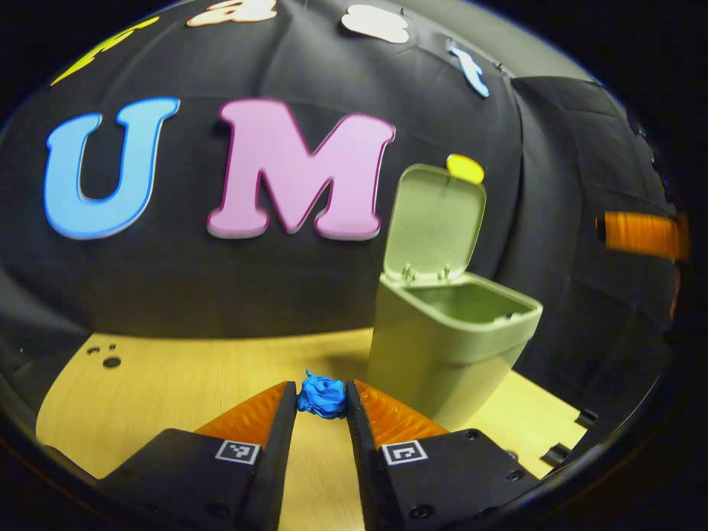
The point at [110, 280] sits 12 inches from the camera.
In camera coordinates, the point at [320, 443] has a depth of 11 inches.
Measured from the camera, the point at [291, 178] is 16 inches away.
The camera sees the point at [221, 166] at a depth of 14 inches.
The distance between the camera and the point at [203, 339] comes out to 19 inches.
